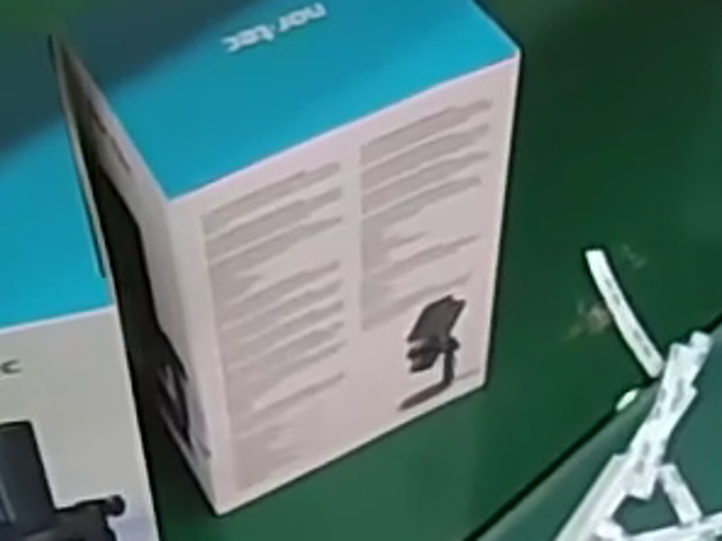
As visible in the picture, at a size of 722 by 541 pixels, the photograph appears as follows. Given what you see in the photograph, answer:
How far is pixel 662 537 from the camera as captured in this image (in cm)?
65.8

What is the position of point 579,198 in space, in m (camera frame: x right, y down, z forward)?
(0.146, -0.049, 0.953)

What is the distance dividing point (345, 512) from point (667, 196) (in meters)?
0.363

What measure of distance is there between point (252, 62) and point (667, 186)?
487mm

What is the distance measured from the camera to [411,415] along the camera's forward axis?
70.6 cm

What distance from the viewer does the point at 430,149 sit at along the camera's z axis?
1.799 feet

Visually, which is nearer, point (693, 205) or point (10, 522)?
point (10, 522)

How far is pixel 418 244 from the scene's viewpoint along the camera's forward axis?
59.3 centimetres

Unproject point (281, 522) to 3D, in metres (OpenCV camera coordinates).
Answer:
(-0.039, 0.123, 0.694)

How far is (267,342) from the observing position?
0.587 meters

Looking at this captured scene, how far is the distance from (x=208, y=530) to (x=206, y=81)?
0.243 meters

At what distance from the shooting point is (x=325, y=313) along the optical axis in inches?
23.36

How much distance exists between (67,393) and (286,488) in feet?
0.724

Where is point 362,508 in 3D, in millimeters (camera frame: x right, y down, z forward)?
(0, 119, 718)

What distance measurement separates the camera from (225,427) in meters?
0.616

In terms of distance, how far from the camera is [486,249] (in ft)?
2.035

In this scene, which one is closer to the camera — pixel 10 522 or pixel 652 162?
pixel 10 522

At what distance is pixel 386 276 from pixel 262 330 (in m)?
0.059

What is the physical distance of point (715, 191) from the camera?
948mm

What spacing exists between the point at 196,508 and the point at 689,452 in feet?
0.771

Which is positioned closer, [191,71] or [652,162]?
[191,71]
